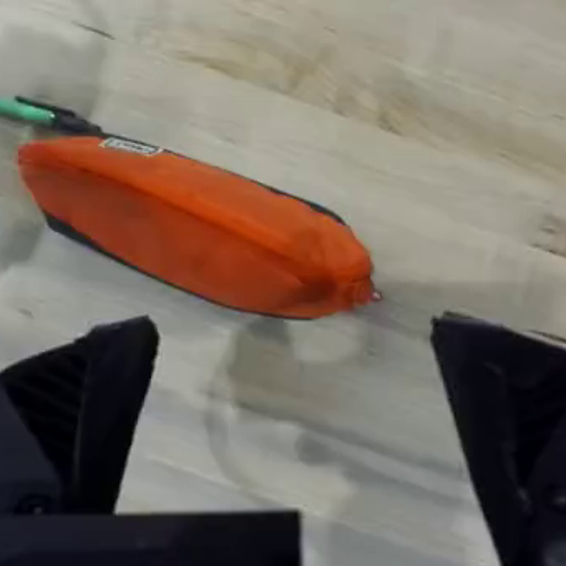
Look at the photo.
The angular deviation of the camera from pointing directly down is 1°.
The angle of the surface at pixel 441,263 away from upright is 90°.
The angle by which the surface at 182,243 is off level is 51°.
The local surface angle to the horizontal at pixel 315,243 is 50°.
